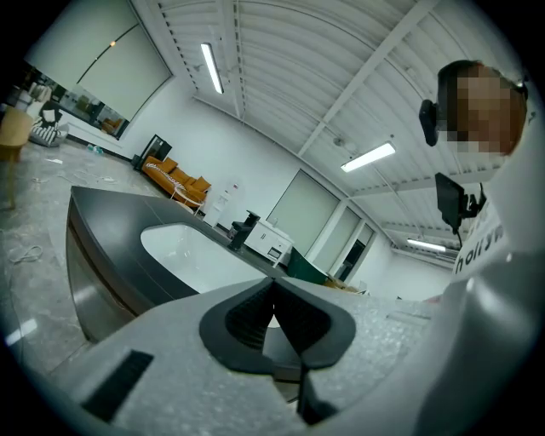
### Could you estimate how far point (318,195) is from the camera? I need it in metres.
Roughly 3.65 m

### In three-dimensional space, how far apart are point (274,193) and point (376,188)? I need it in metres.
Roughly 2.61 m

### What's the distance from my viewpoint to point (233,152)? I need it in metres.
Roughly 3.21 m

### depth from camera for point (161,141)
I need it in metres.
Roughly 2.57 m

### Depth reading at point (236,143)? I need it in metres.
Roughly 3.20 m

